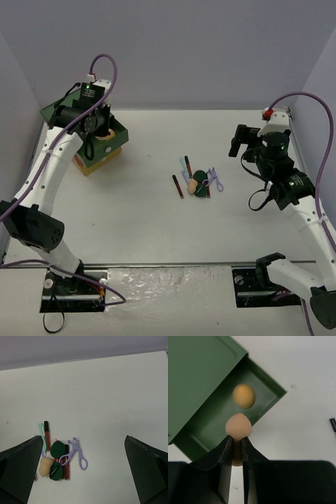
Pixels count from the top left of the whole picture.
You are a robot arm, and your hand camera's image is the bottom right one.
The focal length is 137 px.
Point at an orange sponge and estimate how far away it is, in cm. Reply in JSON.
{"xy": [244, 396], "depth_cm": 22.1}
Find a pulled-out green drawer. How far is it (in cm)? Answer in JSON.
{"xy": [209, 430], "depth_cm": 27.4}
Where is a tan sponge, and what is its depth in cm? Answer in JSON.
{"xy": [238, 426], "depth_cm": 13.8}
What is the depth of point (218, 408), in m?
0.268
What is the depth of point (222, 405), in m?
0.267
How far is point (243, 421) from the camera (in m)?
0.140
